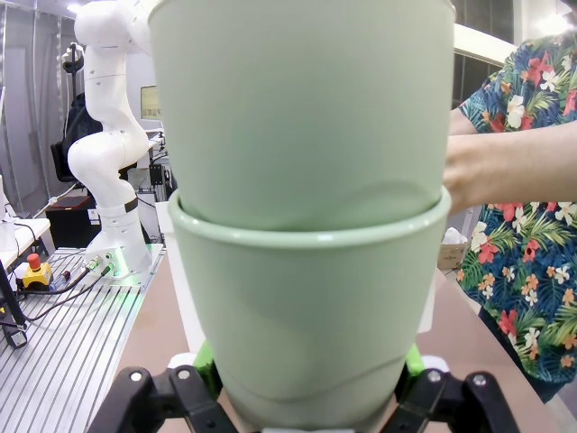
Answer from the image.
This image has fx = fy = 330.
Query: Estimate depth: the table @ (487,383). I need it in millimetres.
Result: 78
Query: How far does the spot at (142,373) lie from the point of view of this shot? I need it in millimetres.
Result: 85
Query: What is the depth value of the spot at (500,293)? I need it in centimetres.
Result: 54.8
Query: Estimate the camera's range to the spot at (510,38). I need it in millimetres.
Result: 4534
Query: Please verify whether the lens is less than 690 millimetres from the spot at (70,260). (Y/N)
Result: N
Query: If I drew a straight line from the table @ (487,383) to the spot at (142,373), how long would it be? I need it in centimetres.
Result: 10.7
